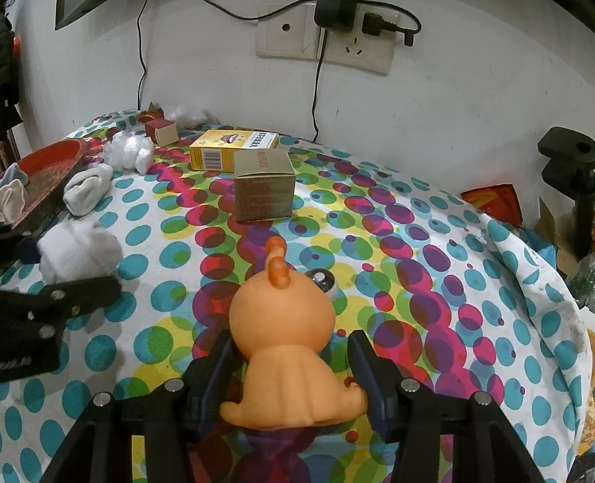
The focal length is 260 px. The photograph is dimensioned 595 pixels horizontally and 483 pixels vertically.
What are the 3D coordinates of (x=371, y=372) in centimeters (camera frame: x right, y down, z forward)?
(2.7, 4.6, 8.1)

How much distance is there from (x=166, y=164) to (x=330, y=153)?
0.198 meters

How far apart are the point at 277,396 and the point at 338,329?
0.243 ft

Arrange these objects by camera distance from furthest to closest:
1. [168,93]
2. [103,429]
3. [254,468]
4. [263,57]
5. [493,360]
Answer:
[168,93], [263,57], [493,360], [254,468], [103,429]

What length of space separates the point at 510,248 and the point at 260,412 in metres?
0.228

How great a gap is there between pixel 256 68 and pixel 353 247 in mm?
279

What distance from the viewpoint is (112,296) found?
0.125m

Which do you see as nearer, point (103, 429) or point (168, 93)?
point (103, 429)

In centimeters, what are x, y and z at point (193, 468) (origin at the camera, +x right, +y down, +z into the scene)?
(-4.7, 10.1, 7.5)

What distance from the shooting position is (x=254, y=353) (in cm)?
9.0

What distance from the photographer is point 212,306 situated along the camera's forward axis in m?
0.142

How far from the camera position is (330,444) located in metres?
0.092

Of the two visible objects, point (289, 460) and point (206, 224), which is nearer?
point (289, 460)

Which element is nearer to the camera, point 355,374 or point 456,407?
point 456,407

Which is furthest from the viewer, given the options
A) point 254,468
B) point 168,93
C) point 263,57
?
point 168,93

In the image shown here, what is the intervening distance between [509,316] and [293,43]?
36.2cm

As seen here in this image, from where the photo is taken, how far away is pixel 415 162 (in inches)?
11.30

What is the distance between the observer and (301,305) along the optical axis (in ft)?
0.300

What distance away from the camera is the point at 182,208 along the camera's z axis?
8.17 inches

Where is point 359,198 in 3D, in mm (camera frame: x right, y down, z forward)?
(60, -42, 242)

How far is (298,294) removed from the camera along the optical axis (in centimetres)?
9.3

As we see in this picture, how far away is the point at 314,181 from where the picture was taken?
255 mm

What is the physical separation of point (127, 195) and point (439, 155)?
0.350 metres
